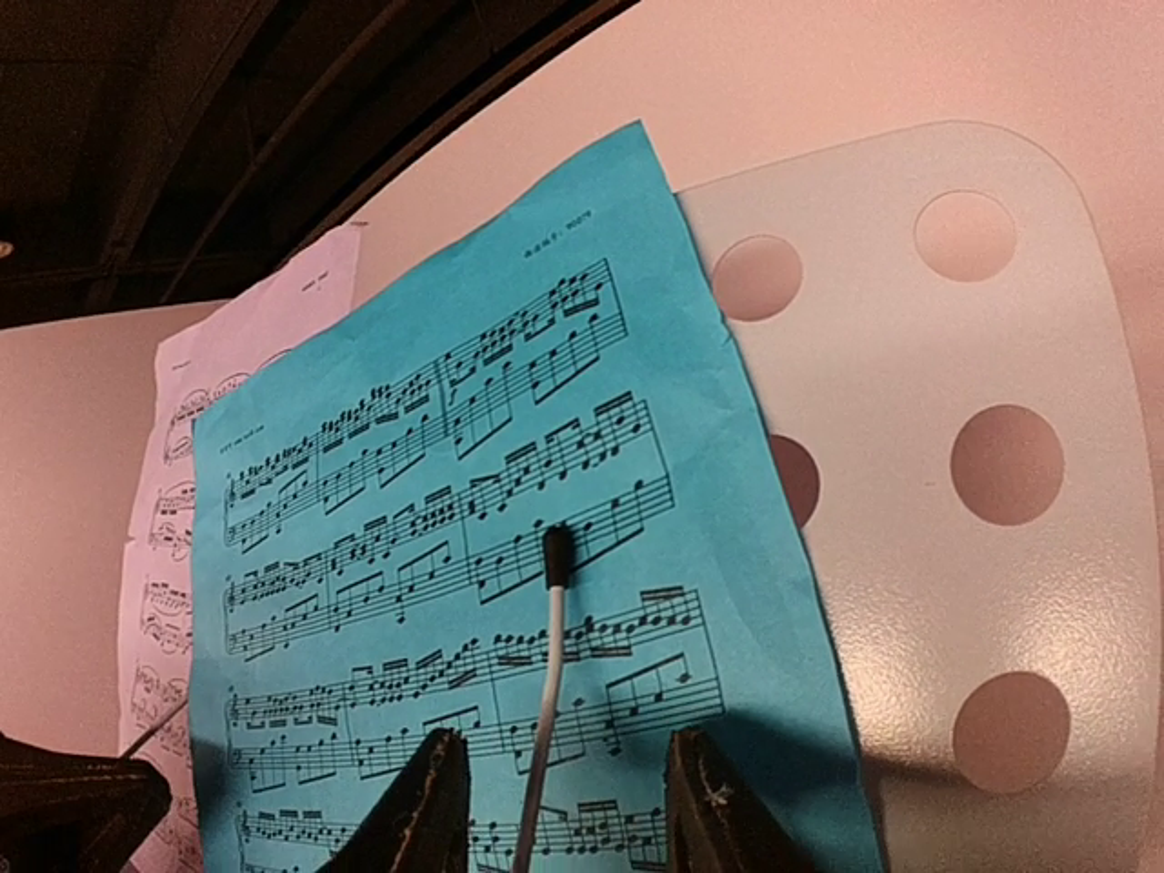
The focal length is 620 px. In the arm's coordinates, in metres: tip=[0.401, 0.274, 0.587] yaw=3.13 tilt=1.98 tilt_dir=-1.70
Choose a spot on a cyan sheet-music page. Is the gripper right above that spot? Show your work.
Cyan sheet-music page: at (548, 377)
Spot straight below the gripper: (606, 867)
Gap right in the picture ~ 0.013 m (measured in the arm's xy plane; from this camera angle, the point appears left of the landing spot)
Gap up in the picture ~ 0.047 m
Picture right, in the arm's axes = (cos(yaw), sin(yaw)) = (cos(3.13), sin(3.13)) = (-1.000, 0.012)
Picture up, in the arm's axes = (-sin(yaw), cos(yaw)) = (-0.012, -1.000)
Move = gap right * picture right + gap up * picture up = 0.013 * (-1.000, 0.012) + 0.047 * (-0.012, -1.000) = (-0.014, -0.047) m
New position = tip + move = (0.401, 0.274) + (-0.014, -0.047) = (0.387, 0.227) m
Distance to move = sqrt((-0.014)**2 + (-0.047)**2) = 0.049 m
Lined up (within 0.02 m)? 0.049 >= 0.02, so no
